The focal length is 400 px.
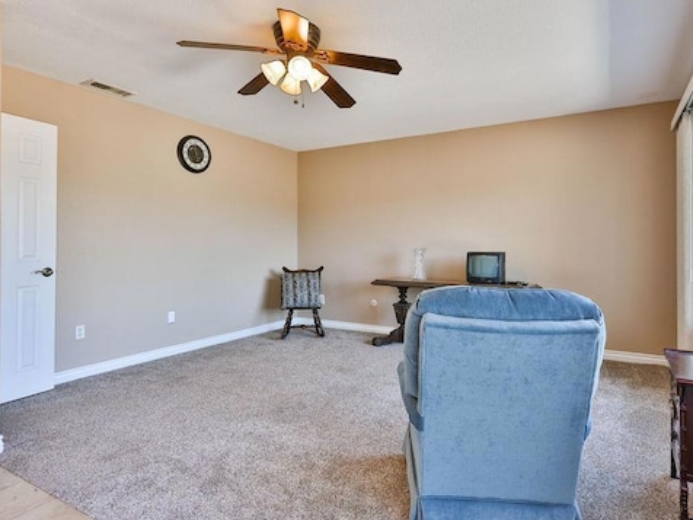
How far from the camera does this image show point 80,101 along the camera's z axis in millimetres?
3681

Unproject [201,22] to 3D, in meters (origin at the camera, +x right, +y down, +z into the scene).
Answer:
(-0.86, -1.44, 2.49)

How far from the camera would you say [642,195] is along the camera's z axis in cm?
352

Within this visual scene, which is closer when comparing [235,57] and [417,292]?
[235,57]

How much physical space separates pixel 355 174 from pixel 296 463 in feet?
12.7

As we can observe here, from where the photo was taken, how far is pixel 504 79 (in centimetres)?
306

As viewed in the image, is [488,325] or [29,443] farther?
[29,443]

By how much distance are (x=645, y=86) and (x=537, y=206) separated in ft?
4.65

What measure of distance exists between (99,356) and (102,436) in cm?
150

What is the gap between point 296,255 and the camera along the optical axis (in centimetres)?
594

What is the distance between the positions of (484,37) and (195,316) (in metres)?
3.93

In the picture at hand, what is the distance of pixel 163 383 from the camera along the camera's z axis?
352 cm

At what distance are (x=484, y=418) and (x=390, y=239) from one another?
379 centimetres

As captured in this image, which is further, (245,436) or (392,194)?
(392,194)

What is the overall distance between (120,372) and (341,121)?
3.20 meters

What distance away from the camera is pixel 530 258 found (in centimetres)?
412

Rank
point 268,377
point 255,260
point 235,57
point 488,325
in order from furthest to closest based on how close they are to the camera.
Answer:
1. point 255,260
2. point 268,377
3. point 235,57
4. point 488,325

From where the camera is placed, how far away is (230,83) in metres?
3.42

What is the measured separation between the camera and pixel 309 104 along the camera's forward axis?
3830mm

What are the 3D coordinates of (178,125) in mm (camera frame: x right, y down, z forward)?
(-1734, -1418, 4394)

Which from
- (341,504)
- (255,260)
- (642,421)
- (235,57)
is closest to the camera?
(341,504)

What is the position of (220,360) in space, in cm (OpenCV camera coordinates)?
(-120, 97, 417)

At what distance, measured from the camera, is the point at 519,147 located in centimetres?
414
